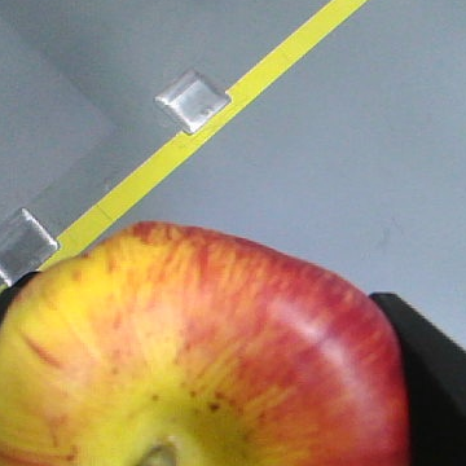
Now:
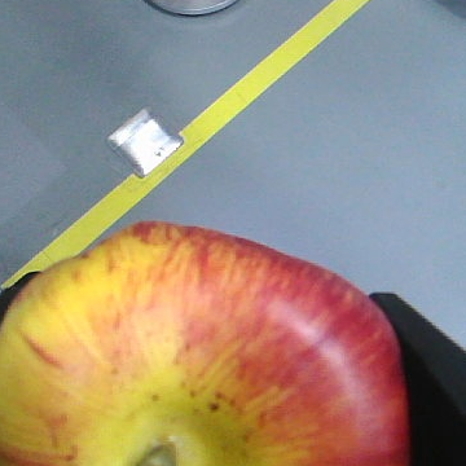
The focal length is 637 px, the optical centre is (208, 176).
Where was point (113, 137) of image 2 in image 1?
[160, 97]
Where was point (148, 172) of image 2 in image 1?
[196, 130]
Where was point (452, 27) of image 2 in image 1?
out of view
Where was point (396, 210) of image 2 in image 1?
[443, 163]
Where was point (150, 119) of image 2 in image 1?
[197, 79]
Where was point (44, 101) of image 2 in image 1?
[91, 63]
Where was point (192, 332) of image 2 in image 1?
moved
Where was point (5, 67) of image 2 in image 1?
[52, 31]
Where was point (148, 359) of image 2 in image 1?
moved
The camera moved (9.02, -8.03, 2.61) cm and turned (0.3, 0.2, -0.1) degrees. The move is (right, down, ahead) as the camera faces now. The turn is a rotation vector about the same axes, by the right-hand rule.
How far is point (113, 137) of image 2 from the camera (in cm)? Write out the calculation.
Same point in image 1: (160, 97)
Lens distortion: small
Corrected for the turn = (160, 97) rotated by (-0.3, -0.2, 0.1) degrees = (158, 100)
Disparity in x = 158 − 113 = 45 px
Pixels from centre = 158 − 208 = -50 px
Depth = (focal length × move right − pixels from centre × move ahead) ÷ disparity = (637 × 9.02 − (-50) × 2.61) ÷ 45 = (5745.74 − (-130.5)) ÷ 45 = 5876.24 ÷ 45 = 130.6 cm
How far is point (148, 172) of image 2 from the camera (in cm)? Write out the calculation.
Same point in image 1: (196, 130)
Lens distortion: small
Corrected for the turn = (196, 130) rotated by (-0.3, -0.2, 0.1) degrees = (194, 133)
Disparity in x = 194 − 148 = 46 px
Pixels from centre = 194 − 208 = -14 px
Depth = (focal length × move right − pixels from centre × move ahead) ÷ disparity = (637 × 9.02 − (-14) × 2.61) ÷ 46 = (5745.74 − (-36.54)) ÷ 46 = 5782.28 ÷ 46 = 125.7 cm
